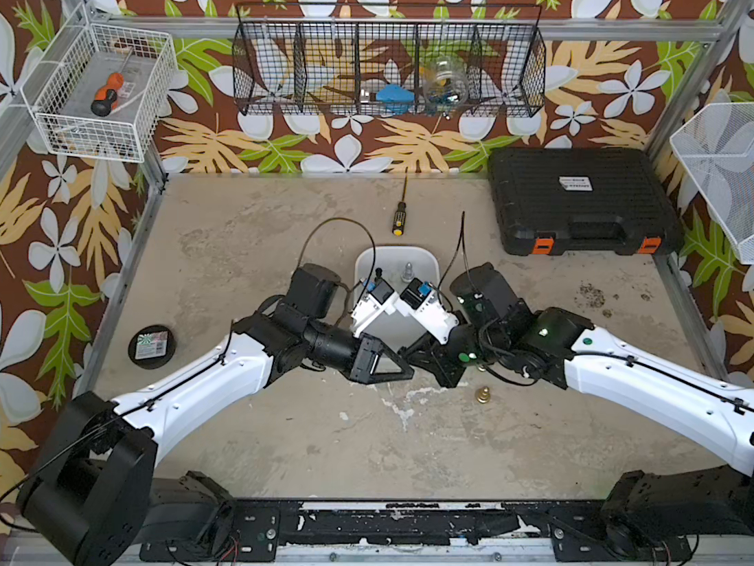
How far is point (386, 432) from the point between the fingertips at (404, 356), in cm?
17.0
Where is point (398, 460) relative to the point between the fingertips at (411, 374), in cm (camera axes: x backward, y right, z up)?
-8.7, -1.5, -16.8
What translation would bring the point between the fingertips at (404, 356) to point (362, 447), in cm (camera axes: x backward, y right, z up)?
-6.3, -6.7, -17.0
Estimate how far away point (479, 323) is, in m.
0.635
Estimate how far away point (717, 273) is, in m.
0.994
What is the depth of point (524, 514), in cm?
77.8
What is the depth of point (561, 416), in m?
0.873
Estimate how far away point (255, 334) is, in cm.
61.6
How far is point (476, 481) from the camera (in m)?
0.810
